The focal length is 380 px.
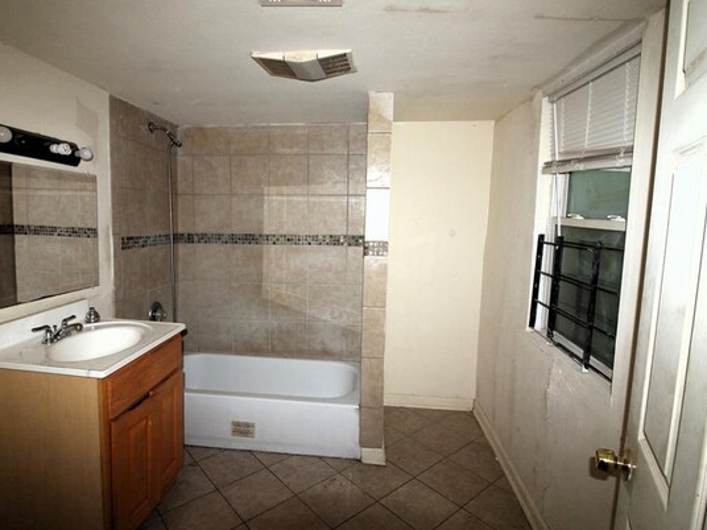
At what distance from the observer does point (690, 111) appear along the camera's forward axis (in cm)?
72

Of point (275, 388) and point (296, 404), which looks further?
point (275, 388)

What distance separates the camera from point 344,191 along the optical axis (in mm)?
3022

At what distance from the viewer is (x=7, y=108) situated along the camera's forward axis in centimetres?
157

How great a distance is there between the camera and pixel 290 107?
254 cm

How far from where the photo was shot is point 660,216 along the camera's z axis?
0.82 m

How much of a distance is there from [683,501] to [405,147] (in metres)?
2.70

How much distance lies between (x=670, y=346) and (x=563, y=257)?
4.45ft

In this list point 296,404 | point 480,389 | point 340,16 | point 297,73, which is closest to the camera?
point 340,16

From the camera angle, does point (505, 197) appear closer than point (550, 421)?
No

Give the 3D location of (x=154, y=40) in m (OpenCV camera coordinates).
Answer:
(-0.82, -0.92, 1.50)

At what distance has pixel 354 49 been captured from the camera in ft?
5.35

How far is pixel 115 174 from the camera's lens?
2.26m

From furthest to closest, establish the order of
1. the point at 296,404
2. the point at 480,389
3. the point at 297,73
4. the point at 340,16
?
the point at 480,389 > the point at 296,404 > the point at 297,73 > the point at 340,16

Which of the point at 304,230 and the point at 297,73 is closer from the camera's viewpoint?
the point at 297,73

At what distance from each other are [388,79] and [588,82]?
3.00 ft

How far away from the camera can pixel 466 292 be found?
3.10 metres

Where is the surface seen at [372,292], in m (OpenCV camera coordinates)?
(0.11, 0.16, 2.31)

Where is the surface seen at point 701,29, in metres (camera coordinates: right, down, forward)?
(0.62, -0.42, 0.71)

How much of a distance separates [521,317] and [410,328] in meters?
1.07

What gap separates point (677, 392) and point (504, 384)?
193 centimetres

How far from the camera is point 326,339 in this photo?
10.3ft

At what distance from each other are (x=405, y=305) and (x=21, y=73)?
2.73 m
